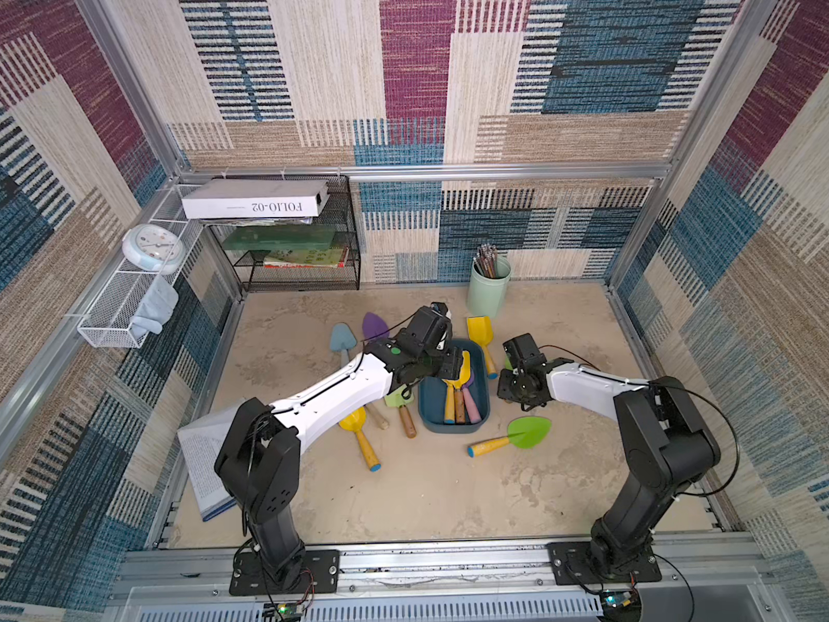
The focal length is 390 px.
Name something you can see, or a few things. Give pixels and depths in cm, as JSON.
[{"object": "colourful book on shelf", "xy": [324, 257], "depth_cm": 102.5}, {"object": "white folio box", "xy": [251, 202], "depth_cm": 80.2}, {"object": "green book on shelf", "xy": [241, 239], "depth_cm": 101.1}, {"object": "green trowel yellow handle", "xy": [525, 433], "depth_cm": 92.4}, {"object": "white round clock", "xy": [152, 248], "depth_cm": 76.3}, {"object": "black wire shelf rack", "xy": [321, 253], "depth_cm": 104.3}]
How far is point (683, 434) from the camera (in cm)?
50.6
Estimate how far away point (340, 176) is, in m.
0.939
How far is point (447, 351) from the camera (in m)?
0.765
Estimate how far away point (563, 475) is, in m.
0.866
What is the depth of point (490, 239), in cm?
115.2
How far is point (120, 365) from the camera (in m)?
0.774
